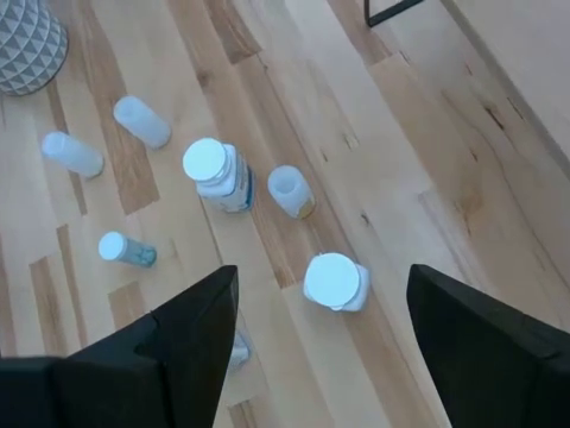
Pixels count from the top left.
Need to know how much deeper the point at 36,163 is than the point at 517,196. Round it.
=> Around 6 inches, I think.
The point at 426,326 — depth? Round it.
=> It's about 4 inches away.
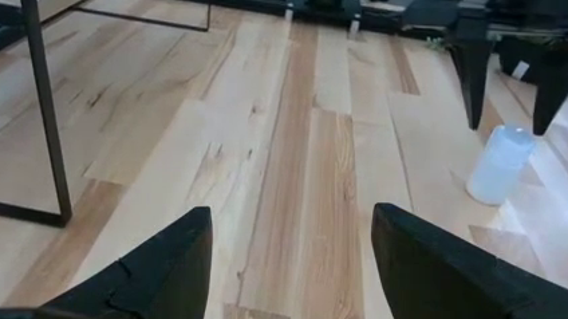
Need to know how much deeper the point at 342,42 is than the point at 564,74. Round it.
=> Around 12 inches, I think.
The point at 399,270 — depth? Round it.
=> It's about 4 inches away.
